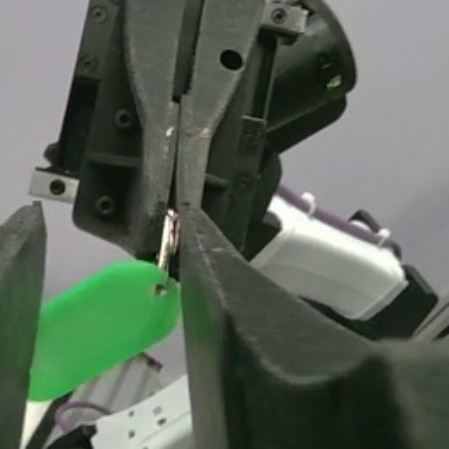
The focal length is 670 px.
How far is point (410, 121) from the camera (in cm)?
70.2
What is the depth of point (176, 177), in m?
0.171
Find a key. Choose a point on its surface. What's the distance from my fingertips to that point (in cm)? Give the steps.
Where the fingertips would meet: at (110, 225), depth ~ 14.9 cm
Key: at (97, 330), depth ~ 14.7 cm
Forward = object depth - fingertip depth = 14.7 - 14.9 = -0.2 cm
Right of the fingertips ~ -0.3 cm
Down from the fingertips ~ 2.3 cm
Straight-line distance = sqrt(forward**2 + right**2 + down**2) = sqrt((-0.2)**2 + (-0.3)**2 + 2.3**2) = 2.3 cm
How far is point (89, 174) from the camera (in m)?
0.225
